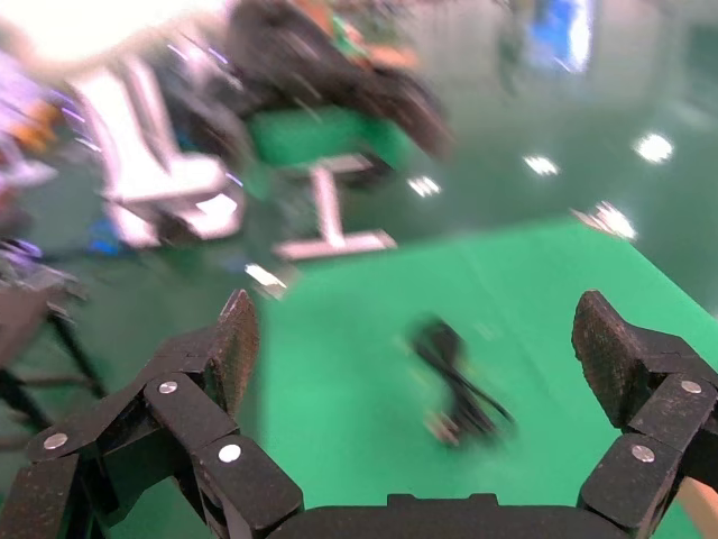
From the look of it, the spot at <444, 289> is 71cm from the camera.
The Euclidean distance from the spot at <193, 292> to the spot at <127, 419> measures 198cm.
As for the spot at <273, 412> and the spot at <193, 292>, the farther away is the spot at <193, 292>.
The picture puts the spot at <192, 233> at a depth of 230cm.
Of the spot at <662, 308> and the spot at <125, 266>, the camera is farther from the spot at <125, 266>.
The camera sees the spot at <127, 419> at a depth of 10cm.
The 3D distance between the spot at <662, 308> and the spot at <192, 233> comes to 205cm.
